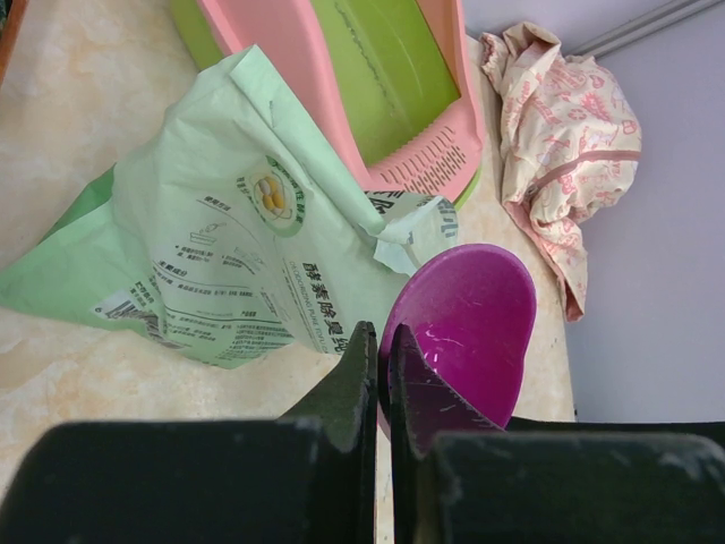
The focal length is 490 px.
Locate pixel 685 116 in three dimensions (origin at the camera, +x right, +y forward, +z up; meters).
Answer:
(0.531, 0.771, 0.256)

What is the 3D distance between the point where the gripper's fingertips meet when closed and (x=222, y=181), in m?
0.161

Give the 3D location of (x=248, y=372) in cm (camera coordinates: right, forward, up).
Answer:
(-10.3, 45.0, -9.1)

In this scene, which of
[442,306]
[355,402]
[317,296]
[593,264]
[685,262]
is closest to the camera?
[355,402]

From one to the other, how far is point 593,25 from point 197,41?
0.702m

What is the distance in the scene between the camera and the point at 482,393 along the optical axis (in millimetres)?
169

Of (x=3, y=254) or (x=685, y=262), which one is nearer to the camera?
(x=3, y=254)

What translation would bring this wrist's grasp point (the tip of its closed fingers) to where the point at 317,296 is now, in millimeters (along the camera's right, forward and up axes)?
(-34, 146, 5)

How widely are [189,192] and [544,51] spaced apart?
0.677 metres

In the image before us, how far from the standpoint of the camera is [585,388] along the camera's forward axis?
89.2 cm

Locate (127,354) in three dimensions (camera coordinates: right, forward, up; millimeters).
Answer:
(-182, 388, -64)

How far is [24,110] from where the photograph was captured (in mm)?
365

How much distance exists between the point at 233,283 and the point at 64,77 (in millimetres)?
212

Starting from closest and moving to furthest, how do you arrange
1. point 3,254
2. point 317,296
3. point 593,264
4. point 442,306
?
1. point 442,306
2. point 317,296
3. point 3,254
4. point 593,264

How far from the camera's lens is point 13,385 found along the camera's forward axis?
0.338 metres

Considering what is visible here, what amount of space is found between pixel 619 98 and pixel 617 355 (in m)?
0.441

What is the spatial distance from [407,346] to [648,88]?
35.76 inches

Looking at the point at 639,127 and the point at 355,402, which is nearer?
the point at 355,402

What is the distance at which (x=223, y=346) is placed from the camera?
37.3 centimetres

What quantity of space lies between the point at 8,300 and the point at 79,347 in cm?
5.6

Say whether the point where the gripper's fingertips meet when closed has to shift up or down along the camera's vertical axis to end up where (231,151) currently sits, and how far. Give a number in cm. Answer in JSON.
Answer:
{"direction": "up", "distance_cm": 8.1}

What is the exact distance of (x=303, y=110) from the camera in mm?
246

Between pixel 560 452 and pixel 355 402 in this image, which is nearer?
pixel 560 452

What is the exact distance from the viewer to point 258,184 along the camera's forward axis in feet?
0.907

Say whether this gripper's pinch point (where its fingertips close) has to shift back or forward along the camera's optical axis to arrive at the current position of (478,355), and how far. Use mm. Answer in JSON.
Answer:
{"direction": "forward", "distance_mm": 18}

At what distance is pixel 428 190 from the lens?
0.494 metres

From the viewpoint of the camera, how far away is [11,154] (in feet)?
1.169
